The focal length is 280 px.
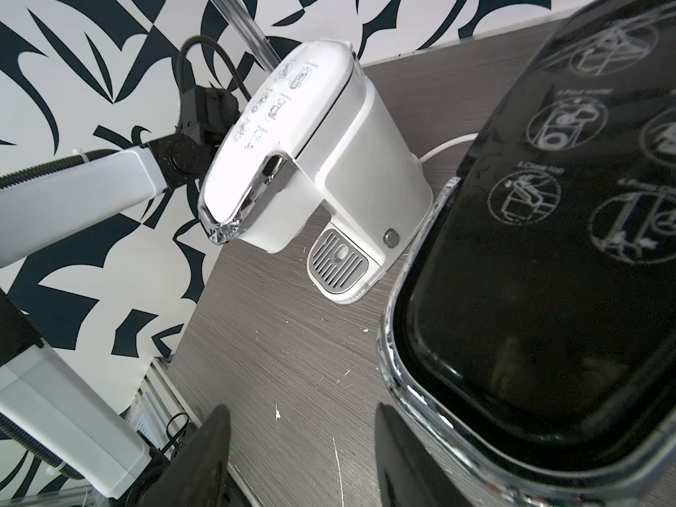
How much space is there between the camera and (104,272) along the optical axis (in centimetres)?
52.0

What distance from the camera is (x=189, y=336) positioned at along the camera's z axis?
596 millimetres

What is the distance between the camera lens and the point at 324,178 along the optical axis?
9.96 inches

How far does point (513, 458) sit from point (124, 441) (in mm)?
402

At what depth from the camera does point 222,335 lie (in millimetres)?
539

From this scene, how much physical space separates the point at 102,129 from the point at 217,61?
0.279m

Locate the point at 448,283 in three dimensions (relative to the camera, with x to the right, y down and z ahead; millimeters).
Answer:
(44, 11, 121)

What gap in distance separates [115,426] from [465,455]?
38.3cm

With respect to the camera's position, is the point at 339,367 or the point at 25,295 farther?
the point at 25,295

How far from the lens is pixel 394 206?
331 millimetres

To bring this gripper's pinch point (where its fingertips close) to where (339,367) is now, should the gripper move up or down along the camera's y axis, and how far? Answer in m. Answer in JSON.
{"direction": "down", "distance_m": 0.094}

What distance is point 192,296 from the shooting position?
0.675 m

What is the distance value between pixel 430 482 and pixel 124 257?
0.665 metres

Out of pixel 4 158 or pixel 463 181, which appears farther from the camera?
pixel 4 158

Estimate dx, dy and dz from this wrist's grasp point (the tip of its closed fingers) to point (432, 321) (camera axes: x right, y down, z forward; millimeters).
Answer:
(48, -25, 27)

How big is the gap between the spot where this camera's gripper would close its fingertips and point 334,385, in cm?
31.2

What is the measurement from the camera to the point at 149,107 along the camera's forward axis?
52.6 cm

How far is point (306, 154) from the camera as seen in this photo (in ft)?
0.782

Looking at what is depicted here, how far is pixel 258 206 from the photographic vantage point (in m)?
0.244

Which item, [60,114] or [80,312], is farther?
[80,312]

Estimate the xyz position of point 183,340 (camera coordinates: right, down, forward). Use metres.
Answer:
(-0.347, 0.182, 0.601)

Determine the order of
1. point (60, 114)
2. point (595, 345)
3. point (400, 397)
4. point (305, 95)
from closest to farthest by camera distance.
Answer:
point (595, 345), point (400, 397), point (305, 95), point (60, 114)

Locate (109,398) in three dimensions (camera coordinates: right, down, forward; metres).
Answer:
(-0.511, 0.301, 0.577)

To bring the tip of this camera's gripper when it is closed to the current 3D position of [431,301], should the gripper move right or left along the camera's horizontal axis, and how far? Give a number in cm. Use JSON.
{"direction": "right", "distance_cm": 4.8}

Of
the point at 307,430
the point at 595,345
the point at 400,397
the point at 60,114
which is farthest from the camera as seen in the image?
the point at 60,114

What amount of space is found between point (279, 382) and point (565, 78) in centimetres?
43.5
